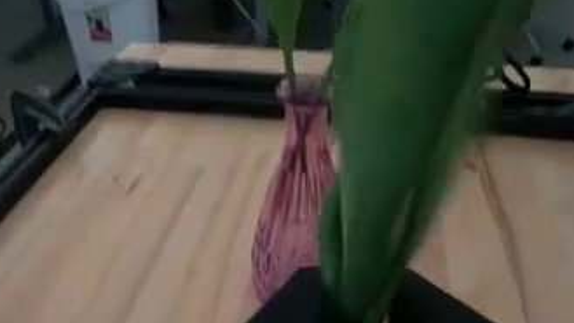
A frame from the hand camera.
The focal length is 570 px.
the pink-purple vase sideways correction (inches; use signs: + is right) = -1
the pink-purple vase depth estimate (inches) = 14
